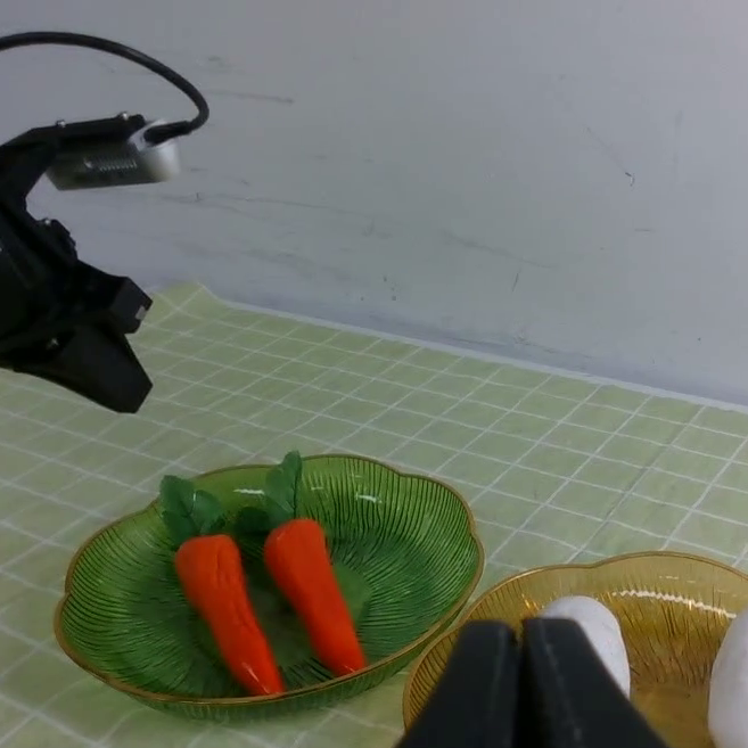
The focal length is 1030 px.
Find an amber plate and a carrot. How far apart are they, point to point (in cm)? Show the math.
Amber plate: pixel (674, 596), depth ≈ 58.8 cm
Carrot: pixel (295, 548), depth ≈ 63.8 cm
Gap across the image ≈ 22.6 cm
Depth gap = 63.8 − 58.8 = 5.0 cm
Straight-line distance = √(gap across the image² + depth gap²) = √(22.6² + 5.0²) = 23.1 cm
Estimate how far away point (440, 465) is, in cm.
79.8
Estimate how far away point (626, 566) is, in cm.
60.4
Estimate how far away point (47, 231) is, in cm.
51.0
